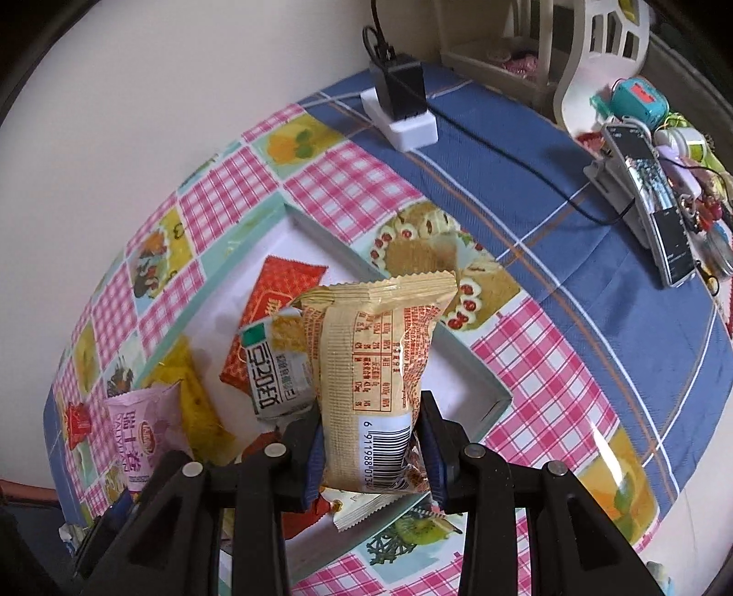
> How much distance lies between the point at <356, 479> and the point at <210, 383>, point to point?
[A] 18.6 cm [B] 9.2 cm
[A]
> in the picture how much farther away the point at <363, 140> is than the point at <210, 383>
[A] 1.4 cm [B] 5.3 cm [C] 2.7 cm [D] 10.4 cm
[B]
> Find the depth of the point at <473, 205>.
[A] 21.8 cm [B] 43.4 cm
[A]
